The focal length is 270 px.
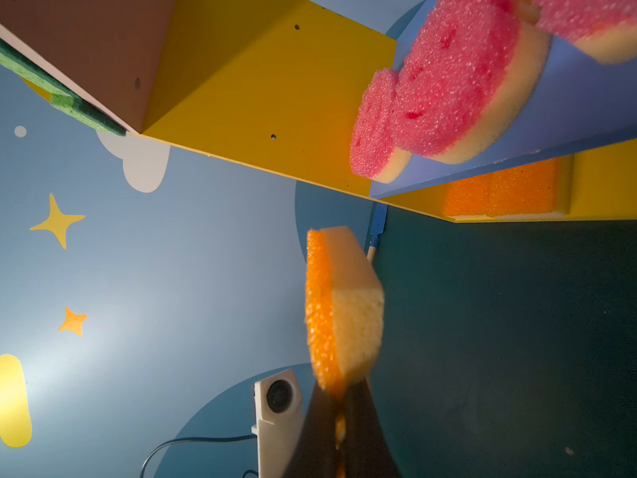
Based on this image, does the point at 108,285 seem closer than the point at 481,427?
No

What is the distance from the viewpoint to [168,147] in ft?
2.109

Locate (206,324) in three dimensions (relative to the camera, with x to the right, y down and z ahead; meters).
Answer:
(-0.279, 0.196, 0.705)

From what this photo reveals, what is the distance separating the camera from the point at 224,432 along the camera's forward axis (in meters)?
0.744

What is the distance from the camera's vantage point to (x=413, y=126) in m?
0.171

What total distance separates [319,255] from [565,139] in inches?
4.77

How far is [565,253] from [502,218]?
6.3cm

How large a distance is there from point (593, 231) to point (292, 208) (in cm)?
58.4

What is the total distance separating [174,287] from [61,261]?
237 mm

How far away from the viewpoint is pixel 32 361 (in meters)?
0.649

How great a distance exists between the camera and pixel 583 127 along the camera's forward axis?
0.104 meters

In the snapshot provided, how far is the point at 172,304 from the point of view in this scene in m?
0.685

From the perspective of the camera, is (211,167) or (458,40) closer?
(458,40)

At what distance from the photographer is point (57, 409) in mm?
669

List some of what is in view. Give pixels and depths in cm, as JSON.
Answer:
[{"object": "orange sponge", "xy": [346, 310], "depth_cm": 7.6}]

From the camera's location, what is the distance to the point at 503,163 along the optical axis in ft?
0.478

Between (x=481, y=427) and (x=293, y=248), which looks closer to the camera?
(x=481, y=427)

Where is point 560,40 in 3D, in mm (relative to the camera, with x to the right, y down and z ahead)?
(120, -91, 119)
